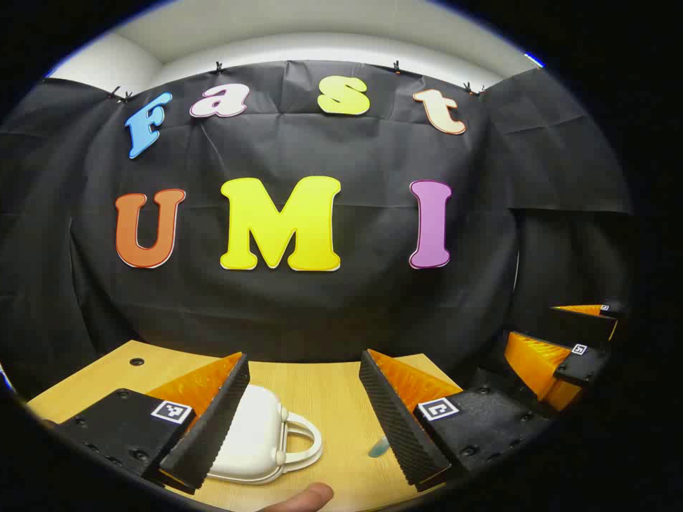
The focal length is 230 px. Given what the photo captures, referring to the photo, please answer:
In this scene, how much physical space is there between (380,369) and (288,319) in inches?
22.03

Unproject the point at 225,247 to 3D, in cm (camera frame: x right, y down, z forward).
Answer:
(-33.4, -2.8, 59.4)

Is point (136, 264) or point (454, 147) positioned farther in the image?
point (454, 147)

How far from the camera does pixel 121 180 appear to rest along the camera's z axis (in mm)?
506

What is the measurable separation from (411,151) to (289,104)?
441 millimetres

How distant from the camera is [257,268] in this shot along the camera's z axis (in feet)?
2.00

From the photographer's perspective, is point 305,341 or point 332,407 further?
point 305,341

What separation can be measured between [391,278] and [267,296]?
367 mm

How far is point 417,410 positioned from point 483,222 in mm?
824

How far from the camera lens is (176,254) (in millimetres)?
569

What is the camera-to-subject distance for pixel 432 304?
0.70 meters

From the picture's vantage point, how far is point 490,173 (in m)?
0.69

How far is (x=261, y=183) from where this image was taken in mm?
595

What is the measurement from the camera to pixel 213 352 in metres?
0.60

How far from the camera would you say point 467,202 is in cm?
68.7

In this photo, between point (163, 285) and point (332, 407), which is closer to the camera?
point (332, 407)

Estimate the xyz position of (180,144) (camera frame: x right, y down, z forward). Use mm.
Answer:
(-535, -449, 549)
